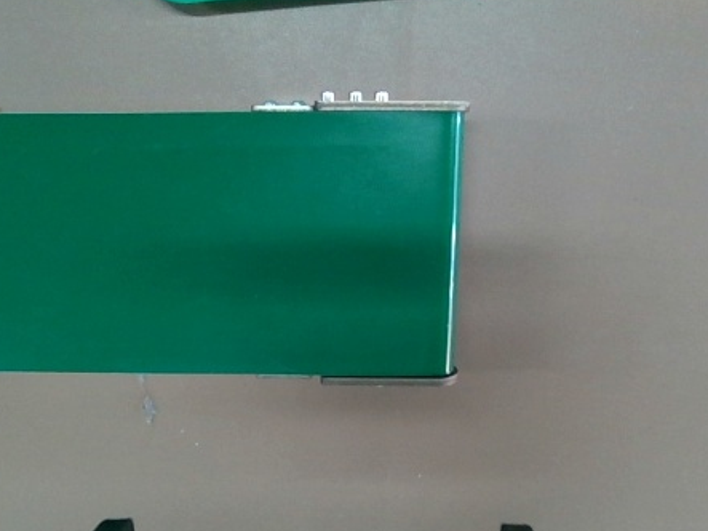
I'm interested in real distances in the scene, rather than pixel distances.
As the crow flies, pixel (686,72) to pixel (318,333) is 27.5 cm.
Pixel (390,79) sits 39.2 cm from the camera.
Pixel (440,295) appears at a camera distance of 35.3 cm.
Of pixel (686,72) and pixel (187,439), the more remote from the camera is pixel (187,439).
Measured from the camera, the farther of pixel (272,56) and pixel (31,141) is pixel (272,56).
The camera is separated from pixel (318,333) by 35.6 cm.
